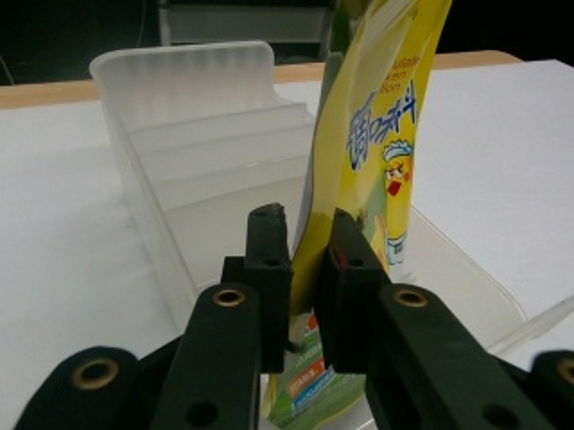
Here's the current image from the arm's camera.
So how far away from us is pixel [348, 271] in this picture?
3.1 inches
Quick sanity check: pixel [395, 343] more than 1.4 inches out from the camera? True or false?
true
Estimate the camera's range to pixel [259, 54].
10.8 inches
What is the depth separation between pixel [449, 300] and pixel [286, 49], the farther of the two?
62.8 inches
